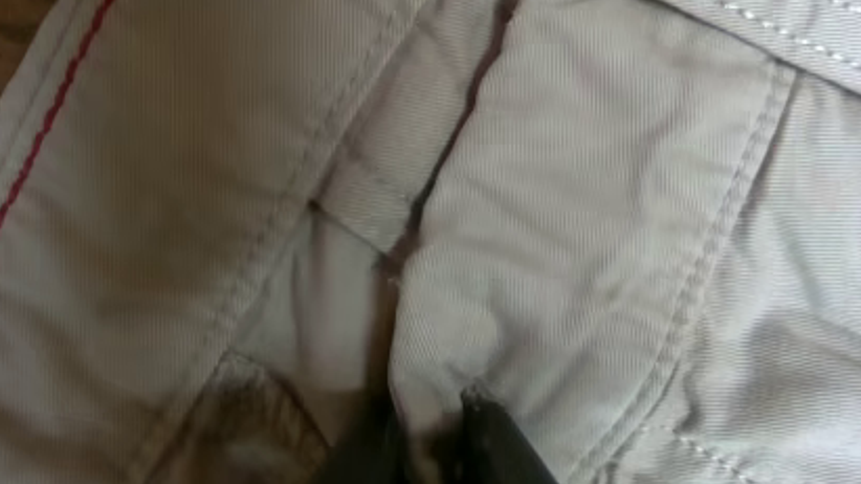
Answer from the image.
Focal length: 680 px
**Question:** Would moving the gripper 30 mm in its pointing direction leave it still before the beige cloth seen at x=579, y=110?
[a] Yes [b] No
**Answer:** [b]

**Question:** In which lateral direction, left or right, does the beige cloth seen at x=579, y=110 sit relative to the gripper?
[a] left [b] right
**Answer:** [b]

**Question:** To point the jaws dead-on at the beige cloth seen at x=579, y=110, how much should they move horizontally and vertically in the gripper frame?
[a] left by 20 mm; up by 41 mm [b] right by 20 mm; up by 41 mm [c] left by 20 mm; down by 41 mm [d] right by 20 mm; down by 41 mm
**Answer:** [b]

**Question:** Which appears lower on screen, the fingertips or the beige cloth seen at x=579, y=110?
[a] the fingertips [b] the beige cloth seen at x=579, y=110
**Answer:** [a]

